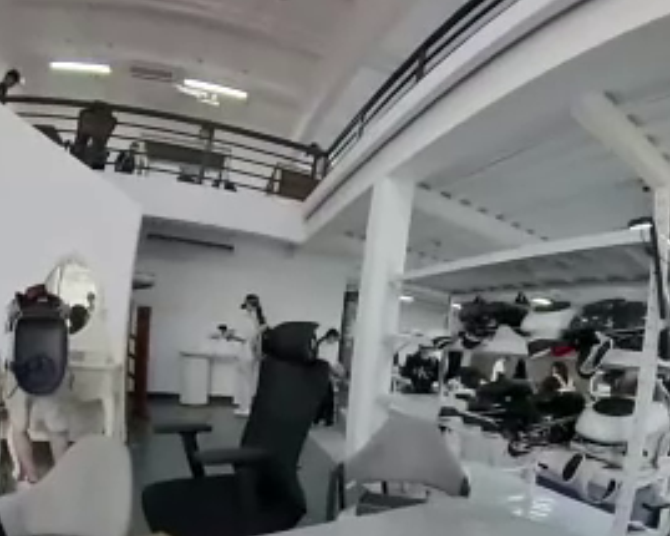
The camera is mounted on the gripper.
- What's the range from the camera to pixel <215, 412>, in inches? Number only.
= 196.2
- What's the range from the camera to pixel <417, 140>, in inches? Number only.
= 102.1
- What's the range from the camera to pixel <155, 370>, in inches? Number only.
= 204.6
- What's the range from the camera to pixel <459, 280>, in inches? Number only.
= 94.1
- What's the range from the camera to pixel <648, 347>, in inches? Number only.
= 34.5
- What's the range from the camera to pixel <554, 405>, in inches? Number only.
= 54.4
